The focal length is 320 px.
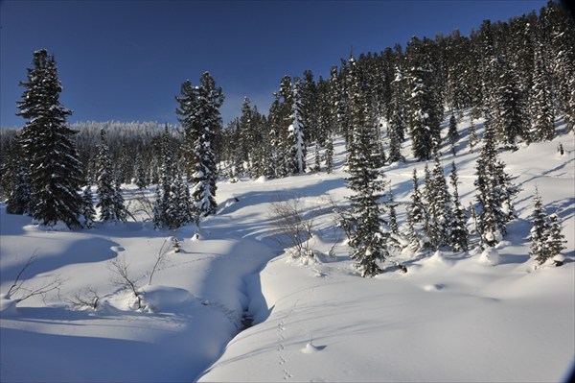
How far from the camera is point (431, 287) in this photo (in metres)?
18.1

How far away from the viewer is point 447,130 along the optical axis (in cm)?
6247

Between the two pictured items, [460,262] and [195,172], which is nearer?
[460,262]

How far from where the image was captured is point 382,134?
74500mm

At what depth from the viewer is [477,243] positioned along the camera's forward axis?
26453 millimetres

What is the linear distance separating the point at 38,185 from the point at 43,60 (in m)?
12.0

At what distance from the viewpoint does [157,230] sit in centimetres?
3434

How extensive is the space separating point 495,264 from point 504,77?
1622 inches

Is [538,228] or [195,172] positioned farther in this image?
[195,172]

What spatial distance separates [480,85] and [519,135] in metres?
16.1

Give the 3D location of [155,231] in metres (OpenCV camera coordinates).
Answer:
(-13.72, 4.19, 33.06)

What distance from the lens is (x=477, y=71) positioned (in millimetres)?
67562

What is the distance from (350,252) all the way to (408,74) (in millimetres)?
41841

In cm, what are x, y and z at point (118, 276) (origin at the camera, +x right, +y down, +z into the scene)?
(-1093, 551, 2053)

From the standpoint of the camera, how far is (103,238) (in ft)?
88.8

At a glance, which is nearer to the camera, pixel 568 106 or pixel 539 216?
pixel 539 216

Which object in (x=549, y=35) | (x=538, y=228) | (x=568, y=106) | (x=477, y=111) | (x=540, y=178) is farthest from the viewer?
(x=549, y=35)

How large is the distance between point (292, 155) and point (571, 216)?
41.0 meters

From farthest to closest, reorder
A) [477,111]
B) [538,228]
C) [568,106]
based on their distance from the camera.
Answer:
[477,111] → [568,106] → [538,228]

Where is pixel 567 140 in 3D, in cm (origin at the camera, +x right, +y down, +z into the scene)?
(3864, -700, 4378)

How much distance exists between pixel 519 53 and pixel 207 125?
67.3 m

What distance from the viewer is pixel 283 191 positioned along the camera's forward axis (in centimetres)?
4606

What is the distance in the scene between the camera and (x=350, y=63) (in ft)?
252
